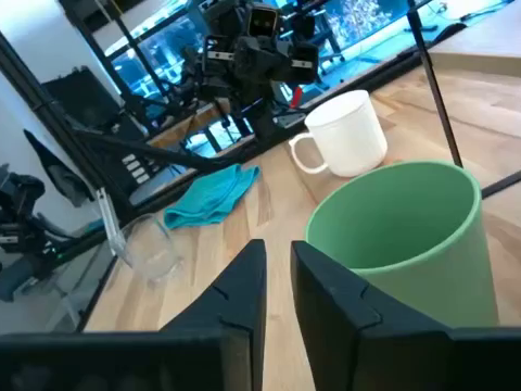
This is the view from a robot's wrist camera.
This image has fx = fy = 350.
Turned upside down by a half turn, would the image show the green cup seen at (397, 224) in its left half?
yes

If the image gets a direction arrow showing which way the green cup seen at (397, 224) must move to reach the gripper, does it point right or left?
left

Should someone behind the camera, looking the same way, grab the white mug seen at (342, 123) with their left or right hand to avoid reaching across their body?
right

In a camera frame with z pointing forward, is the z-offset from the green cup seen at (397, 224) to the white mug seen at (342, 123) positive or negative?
positive

